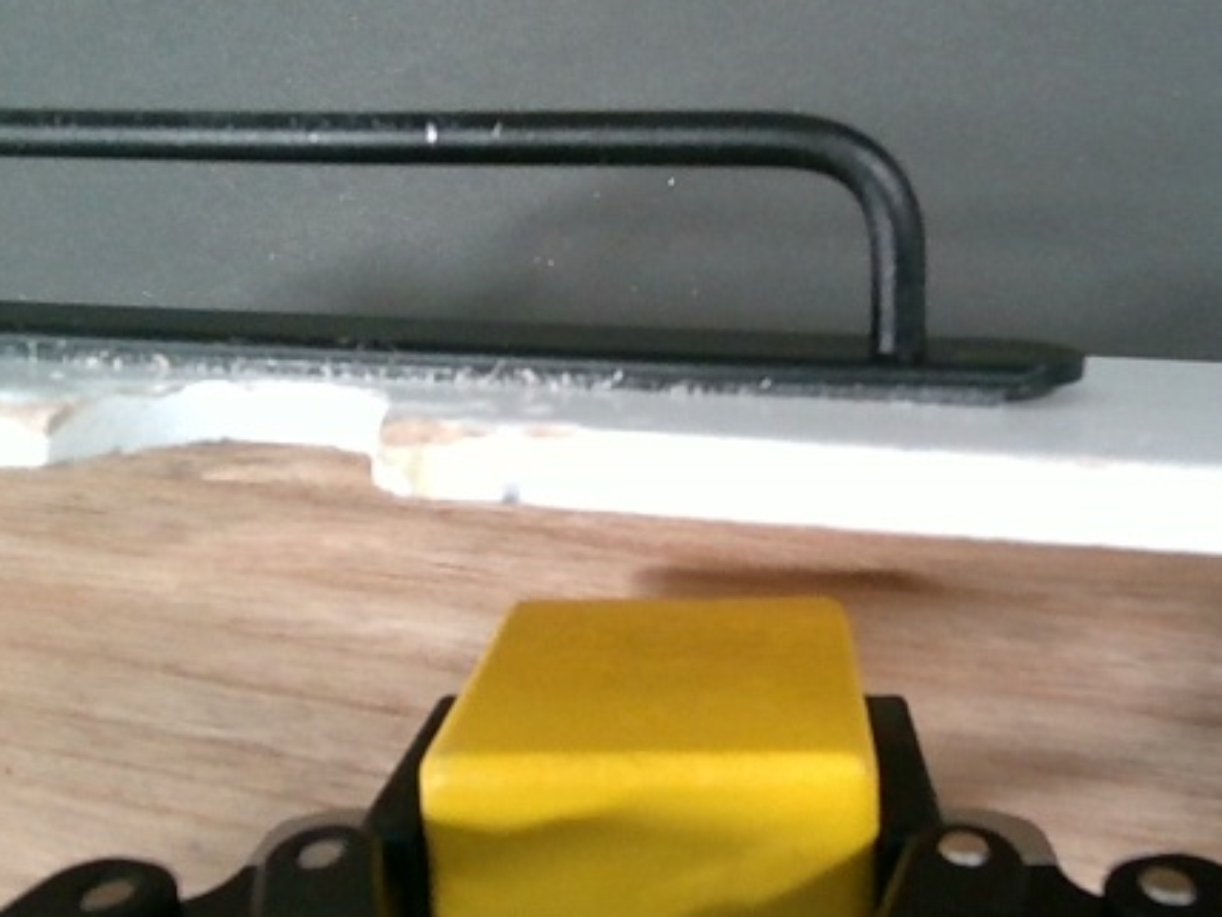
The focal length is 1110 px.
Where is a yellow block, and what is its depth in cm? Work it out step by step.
Position in the image: (652, 775)
Edges: (429, 829), (875, 829)
Apparent span = 875 - 429 = 446 px
Real span: about 4.6 cm
Depth = focal length * real span / apparent span = 1110 * 4.6 / 446 = 11.4 cm
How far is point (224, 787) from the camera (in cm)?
19.8
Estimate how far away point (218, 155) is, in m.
0.152
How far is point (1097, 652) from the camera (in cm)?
17.1
